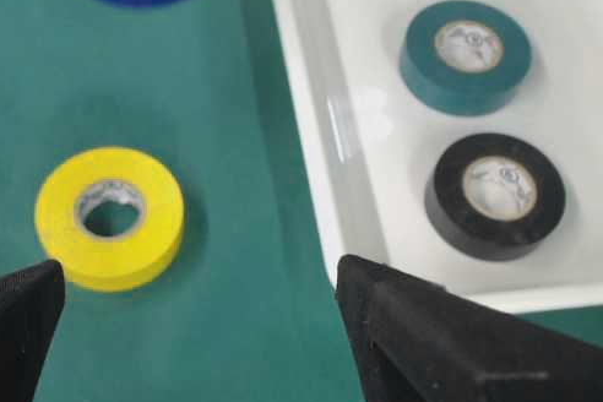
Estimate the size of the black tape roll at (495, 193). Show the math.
Actual span: about 6.3 cm
Opposite edges: (435, 168), (554, 227)
Span in the image = sqrt((554 - 435)^2 + (227 - 168)^2) = 133 px
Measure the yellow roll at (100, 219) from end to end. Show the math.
Actual span: about 7.3 cm
Opposite edges: (34, 219), (183, 219)
Span in the image = 183 - 34 = 149 px
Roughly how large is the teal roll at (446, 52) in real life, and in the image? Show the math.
Actual span: about 6.6 cm
Opposite edges: (404, 40), (524, 76)
Span in the image = sqrt((524 - 404)^2 + (76 - 40)^2) = 125 px
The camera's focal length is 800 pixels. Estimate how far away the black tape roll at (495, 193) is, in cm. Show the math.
Depth = focal length * actual span / span in the image = 800 * 6.3 / 133 = 37.9 cm
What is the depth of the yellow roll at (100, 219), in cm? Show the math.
Depth = focal length * actual span / span in the image = 800 * 7.3 / 149 = 39.2 cm
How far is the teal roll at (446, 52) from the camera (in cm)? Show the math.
Depth = focal length * actual span / span in the image = 800 * 6.6 / 125 = 42.2 cm
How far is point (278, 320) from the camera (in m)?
0.39
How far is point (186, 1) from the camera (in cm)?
47.5
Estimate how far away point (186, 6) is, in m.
0.47
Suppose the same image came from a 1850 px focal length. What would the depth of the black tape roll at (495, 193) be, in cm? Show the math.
Depth = focal length * actual span / span in the image = 1850 * 6.3 / 133 = 87.6 cm
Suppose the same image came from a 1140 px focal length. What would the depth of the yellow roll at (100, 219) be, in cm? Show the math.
Depth = focal length * actual span / span in the image = 1140 * 7.3 / 149 = 55.9 cm
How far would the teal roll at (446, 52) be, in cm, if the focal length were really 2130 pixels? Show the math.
Depth = focal length * actual span / span in the image = 2130 * 6.6 / 125 = 112.5 cm
